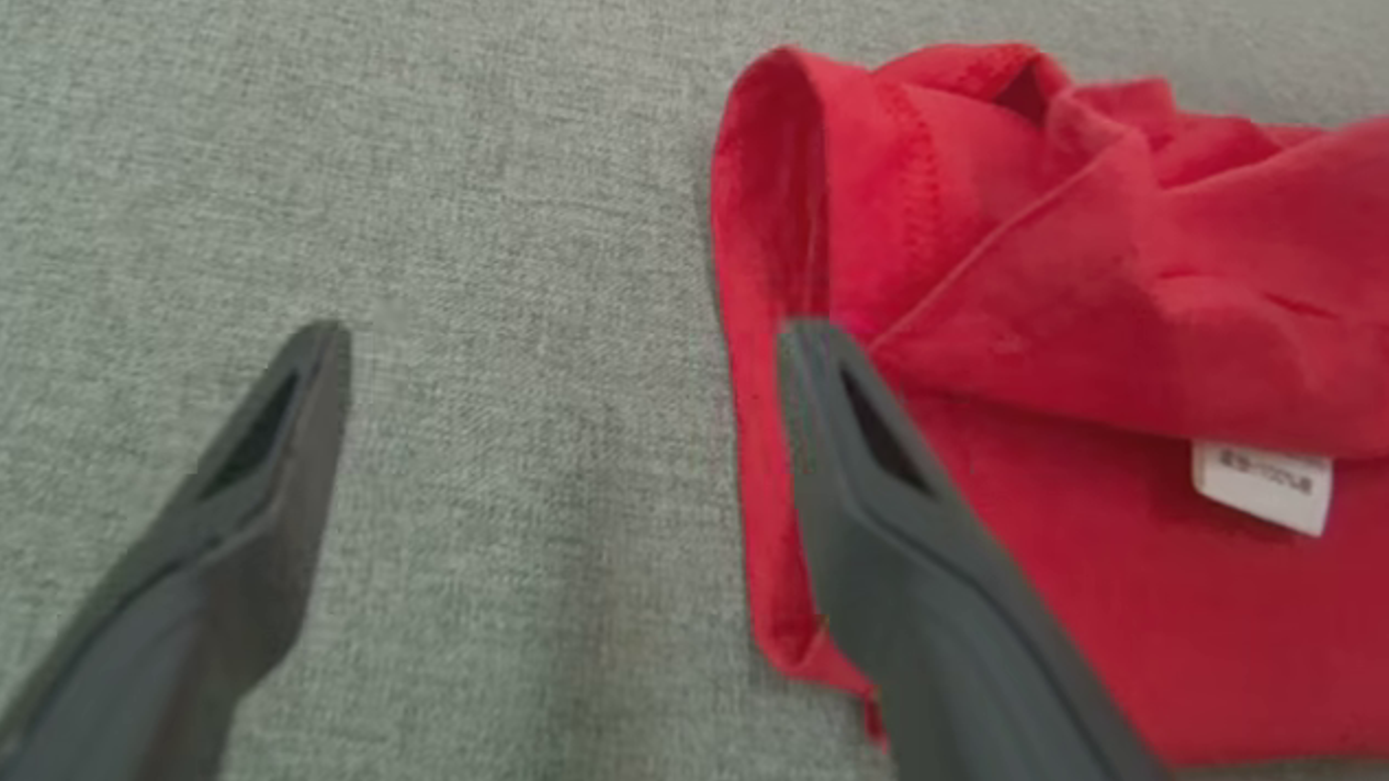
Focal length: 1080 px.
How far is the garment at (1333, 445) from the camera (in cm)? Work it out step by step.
Actual size ≈ 9.4 cm
Edge pixels: (1321, 752), (1346, 128)
Size in the image = √((1346 - 1321)² + (752 - 128)²) = 625 px
Distance = focal length · actual size / size in the image = 1080 · 9.4 / 625 = 16.2 cm
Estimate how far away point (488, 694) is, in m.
0.13
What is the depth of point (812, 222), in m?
0.16
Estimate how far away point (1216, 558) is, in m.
0.15
